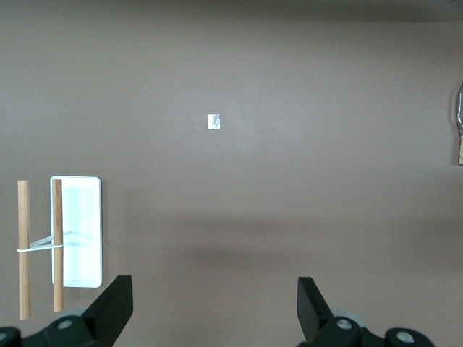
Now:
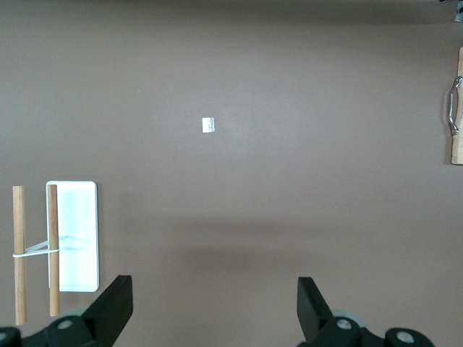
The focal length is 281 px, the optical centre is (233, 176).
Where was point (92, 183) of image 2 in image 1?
[97, 178]
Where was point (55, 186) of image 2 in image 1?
[60, 181]
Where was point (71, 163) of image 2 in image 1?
[76, 159]
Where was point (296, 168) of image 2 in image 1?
[302, 166]
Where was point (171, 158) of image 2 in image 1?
[175, 155]
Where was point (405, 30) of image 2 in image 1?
[414, 28]
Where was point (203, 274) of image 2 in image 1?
[207, 271]
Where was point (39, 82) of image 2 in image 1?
[44, 76]
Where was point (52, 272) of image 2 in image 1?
[56, 268]
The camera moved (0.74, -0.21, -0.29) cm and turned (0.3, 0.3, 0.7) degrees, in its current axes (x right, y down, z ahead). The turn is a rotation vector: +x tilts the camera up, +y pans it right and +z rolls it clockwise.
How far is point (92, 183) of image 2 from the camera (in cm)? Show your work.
Match in image 1: (97, 178)
Lens distortion: small
Without the rotation = (97, 178) rotated by (-0.3, -0.3, -0.7) degrees = (95, 181)
Shift in x = 95 - 92 = 3 px, too small to triangulate
Depth ≈ 58.8 cm
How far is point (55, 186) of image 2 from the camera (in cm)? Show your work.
Match in image 1: (60, 181)
Lens distortion: small
Without the rotation = (60, 181) rotated by (-0.3, -0.3, -0.7) degrees = (58, 185)
Shift in x = 58 - 55 = 3 px, too small to triangulate
Depth ≈ 49.8 cm
